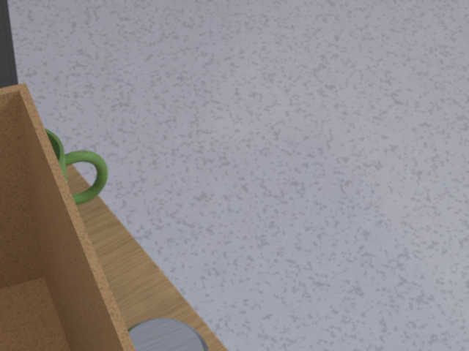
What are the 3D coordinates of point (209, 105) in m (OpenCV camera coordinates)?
(-0.059, -0.164, 2.332)

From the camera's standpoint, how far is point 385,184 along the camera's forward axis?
2200 mm

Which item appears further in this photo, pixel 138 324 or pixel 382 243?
pixel 382 243

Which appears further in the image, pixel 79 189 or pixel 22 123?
pixel 79 189

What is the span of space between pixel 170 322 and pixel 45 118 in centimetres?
165.0

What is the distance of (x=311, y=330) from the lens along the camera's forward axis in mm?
1931

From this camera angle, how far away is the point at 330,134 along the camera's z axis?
2.293 metres

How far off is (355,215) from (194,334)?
58.40 inches

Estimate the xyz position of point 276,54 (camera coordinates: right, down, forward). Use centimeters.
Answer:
(10.4, -30.1, 247.0)

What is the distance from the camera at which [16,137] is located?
2.356 feet

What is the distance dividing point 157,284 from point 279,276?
1.175 metres

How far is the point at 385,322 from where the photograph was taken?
195.4cm

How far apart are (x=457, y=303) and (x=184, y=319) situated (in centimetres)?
126.9

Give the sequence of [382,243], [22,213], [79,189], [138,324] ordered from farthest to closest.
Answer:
[382,243] > [79,189] > [22,213] > [138,324]

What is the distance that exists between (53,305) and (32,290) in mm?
23

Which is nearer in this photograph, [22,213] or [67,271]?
[67,271]

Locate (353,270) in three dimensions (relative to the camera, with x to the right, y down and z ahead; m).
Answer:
(0.243, 0.195, 2.034)

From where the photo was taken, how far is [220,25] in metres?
2.532

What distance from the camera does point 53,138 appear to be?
83.8cm

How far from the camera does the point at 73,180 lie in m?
0.927

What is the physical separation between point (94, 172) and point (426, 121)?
0.785m

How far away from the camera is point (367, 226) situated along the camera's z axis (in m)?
2.116

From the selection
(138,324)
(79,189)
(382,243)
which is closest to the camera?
(138,324)
